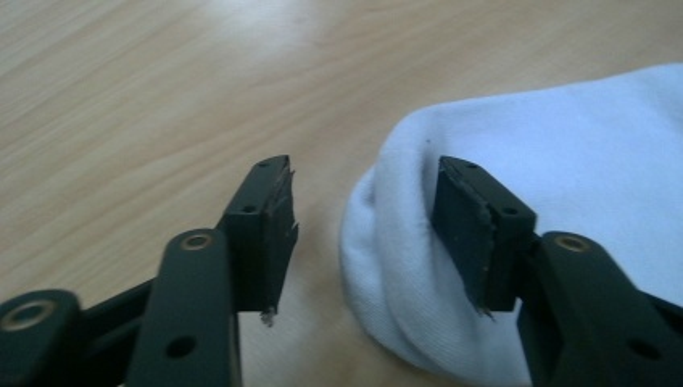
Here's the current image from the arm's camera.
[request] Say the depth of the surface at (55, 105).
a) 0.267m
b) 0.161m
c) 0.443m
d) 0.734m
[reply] b
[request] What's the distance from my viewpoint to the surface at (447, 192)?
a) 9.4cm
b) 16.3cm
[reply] a
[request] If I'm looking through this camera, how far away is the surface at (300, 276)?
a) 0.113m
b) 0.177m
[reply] a
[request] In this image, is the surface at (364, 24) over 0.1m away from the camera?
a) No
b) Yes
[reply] b
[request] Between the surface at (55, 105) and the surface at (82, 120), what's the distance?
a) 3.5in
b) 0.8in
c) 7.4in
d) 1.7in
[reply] b
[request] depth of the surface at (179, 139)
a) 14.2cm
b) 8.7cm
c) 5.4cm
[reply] a
